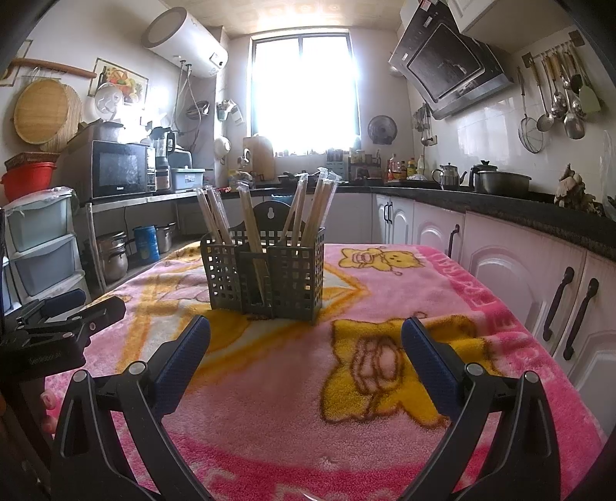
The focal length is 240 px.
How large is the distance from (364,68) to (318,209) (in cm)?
249.2

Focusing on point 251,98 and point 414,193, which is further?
point 251,98

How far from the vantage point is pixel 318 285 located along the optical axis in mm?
334

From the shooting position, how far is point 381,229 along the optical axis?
4.956 feet

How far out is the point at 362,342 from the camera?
26.5 cm

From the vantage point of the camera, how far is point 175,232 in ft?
5.87

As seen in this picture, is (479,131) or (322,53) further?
(322,53)

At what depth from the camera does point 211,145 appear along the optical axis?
1.89 m

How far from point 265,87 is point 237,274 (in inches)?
101.37

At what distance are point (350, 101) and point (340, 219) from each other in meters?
1.36

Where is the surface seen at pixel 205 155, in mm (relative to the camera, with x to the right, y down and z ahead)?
(-923, -907, 1908)

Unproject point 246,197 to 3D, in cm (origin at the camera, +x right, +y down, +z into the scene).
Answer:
(-9.5, -9.0, 36.5)

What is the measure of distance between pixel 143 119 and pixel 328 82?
183.6 cm

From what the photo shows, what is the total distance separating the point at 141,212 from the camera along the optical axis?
4.536ft

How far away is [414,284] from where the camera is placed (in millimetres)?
413

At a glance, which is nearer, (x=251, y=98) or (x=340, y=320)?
(x=340, y=320)

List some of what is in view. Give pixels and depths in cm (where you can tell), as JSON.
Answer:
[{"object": "grey lattice utensil caddy", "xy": [266, 272], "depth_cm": 31.4}, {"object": "black counter", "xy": [520, 216]}, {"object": "pink cartoon blanket", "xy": [347, 385], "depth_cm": 20.2}, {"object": "microwave", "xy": [119, 168], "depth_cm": 79.9}]

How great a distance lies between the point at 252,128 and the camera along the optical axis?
221.3 cm
